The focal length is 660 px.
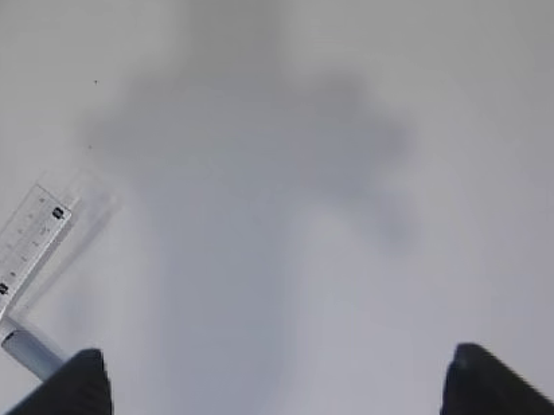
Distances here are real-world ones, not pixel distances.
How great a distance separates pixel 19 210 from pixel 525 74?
273mm

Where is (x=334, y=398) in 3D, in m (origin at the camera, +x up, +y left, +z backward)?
(-0.096, -0.029, -0.329)

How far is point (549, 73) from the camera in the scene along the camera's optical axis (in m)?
0.335

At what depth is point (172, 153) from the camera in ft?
1.154

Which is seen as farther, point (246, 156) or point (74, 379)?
point (246, 156)

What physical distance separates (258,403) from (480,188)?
0.513 feet

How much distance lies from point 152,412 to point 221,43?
0.648ft

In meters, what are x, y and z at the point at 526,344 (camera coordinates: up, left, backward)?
(-0.067, -0.122, -0.323)

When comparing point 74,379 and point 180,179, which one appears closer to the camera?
point 74,379

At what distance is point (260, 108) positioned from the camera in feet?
1.146

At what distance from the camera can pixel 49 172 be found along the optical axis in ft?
1.175

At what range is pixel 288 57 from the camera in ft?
1.151

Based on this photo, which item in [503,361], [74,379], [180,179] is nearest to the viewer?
[74,379]

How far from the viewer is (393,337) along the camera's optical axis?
0.329 m

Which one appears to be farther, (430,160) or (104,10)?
(104,10)

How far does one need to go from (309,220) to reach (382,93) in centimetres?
7.6

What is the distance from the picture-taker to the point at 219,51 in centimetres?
35.5

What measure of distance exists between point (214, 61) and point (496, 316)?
0.644 feet

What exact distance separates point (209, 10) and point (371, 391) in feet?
0.714

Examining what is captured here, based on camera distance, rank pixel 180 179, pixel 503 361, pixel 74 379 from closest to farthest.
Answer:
1. pixel 74 379
2. pixel 503 361
3. pixel 180 179

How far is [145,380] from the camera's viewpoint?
0.340 metres

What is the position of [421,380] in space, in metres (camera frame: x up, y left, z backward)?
(-0.086, -0.072, -0.326)

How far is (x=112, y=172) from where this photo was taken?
354 millimetres
